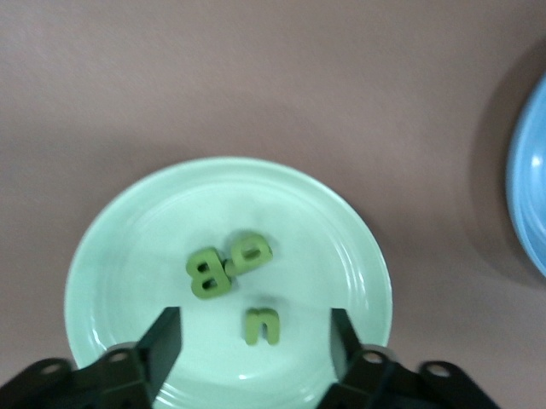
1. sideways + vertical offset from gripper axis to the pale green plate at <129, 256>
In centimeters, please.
8.2 cm left, 2.8 cm up.
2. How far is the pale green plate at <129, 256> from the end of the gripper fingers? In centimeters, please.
9.7 cm.
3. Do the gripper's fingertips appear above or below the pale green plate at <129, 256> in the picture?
Below.
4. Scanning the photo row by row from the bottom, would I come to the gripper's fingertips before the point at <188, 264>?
Yes.
